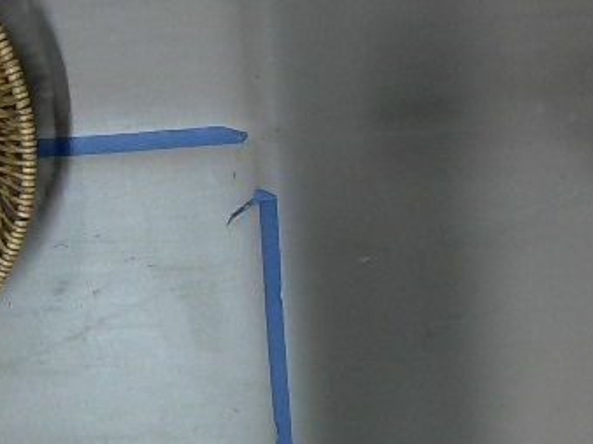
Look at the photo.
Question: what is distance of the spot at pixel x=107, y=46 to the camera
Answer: 17.0 inches

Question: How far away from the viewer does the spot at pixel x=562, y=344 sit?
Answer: 18.4 inches

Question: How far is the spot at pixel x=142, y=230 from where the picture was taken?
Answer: 17.8 inches

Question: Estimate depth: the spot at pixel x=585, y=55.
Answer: 17.2 inches

